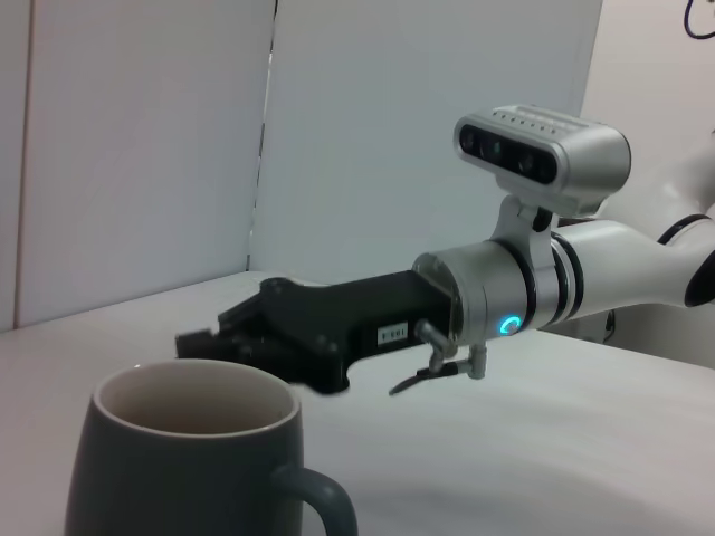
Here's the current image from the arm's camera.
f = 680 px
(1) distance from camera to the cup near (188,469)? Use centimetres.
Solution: Looks like 23.6 cm.
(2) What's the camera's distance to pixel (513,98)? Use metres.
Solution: Somewhere near 0.859 m.
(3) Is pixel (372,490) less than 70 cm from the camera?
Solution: Yes
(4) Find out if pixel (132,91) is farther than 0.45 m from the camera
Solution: Yes
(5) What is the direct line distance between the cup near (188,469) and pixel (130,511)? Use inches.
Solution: Just about 1.0 in.
